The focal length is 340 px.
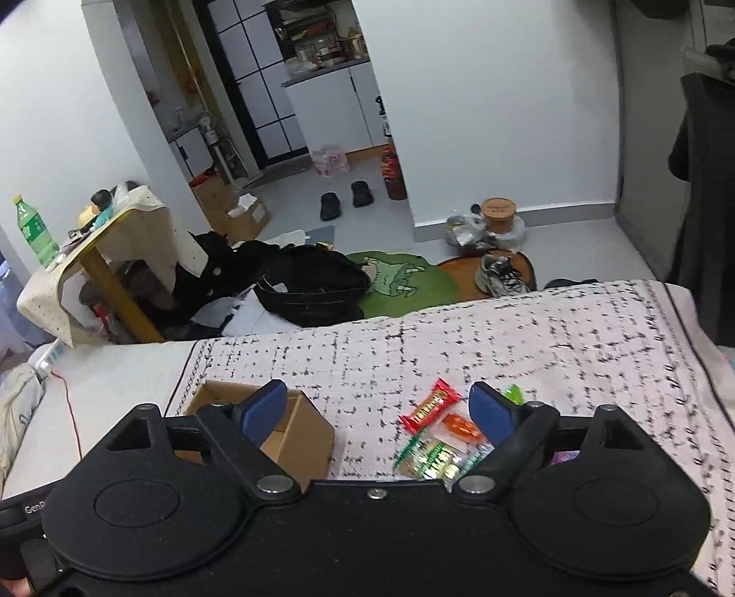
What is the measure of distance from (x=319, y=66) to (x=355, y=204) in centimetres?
120.8

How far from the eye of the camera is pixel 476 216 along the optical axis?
4.174ft

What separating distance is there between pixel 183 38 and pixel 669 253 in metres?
3.75

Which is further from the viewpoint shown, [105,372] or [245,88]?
[245,88]

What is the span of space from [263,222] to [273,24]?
1.84 metres

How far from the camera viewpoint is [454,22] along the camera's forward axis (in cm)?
84.5

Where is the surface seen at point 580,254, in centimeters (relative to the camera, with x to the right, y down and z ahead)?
(80.1, -19.2, 116.9)

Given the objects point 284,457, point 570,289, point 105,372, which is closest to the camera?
point 284,457

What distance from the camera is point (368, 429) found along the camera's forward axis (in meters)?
0.40

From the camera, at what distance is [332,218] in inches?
72.30

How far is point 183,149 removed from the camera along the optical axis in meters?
2.23

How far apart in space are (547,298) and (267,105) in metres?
3.10

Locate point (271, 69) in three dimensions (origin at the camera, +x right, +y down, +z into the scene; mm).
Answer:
(-919, -2050, 2391)

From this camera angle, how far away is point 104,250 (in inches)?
41.61

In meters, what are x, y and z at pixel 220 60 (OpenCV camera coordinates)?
(-1.423, -2.204, 2.297)

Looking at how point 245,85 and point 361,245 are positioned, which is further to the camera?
point 245,85

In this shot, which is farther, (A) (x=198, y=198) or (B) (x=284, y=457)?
(A) (x=198, y=198)

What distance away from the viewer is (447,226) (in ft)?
4.18

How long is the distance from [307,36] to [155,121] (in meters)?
1.57

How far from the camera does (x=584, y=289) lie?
0.43m

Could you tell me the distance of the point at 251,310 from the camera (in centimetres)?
117.7

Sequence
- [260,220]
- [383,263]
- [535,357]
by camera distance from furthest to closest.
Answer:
[260,220] → [383,263] → [535,357]

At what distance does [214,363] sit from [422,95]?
1.09m
